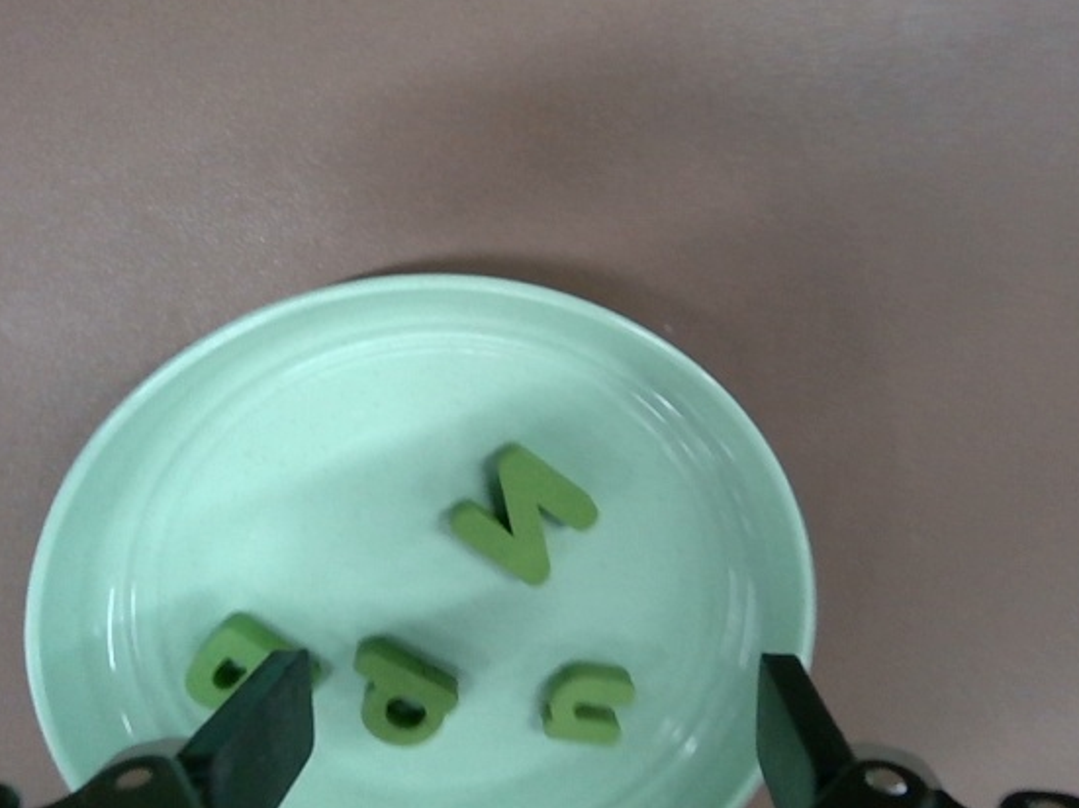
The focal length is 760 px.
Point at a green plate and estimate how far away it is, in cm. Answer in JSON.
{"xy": [277, 480], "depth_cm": 20.2}
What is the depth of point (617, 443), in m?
0.21
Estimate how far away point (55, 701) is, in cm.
18.5
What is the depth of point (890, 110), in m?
0.20
